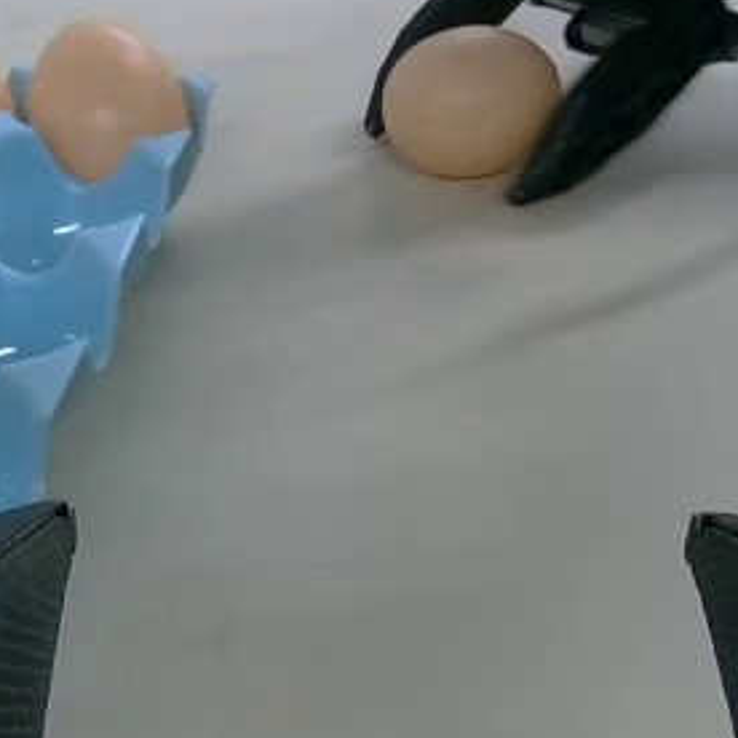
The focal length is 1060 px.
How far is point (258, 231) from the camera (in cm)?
28.9
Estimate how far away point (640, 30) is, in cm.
29.2
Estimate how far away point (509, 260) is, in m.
0.273
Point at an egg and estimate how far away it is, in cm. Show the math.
Position in the image: (105, 92)
Edge pixels: (60, 29), (133, 144)
Size in pixels = sqrt((133 - 60)^2 + (144 - 29)^2) = 136 px
Physical size ≈ 3.5 cm
Distance = focal length * physical size / size in pixels = 1060 * 3.5 / 136 = 27.3 cm
